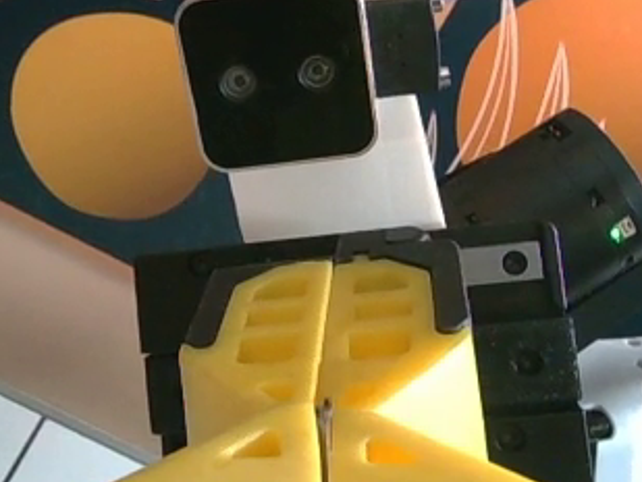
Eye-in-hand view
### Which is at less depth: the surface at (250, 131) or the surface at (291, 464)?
the surface at (291, 464)

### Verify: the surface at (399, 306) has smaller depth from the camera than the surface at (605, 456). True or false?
true

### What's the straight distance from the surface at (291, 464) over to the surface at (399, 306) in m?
0.072 meters

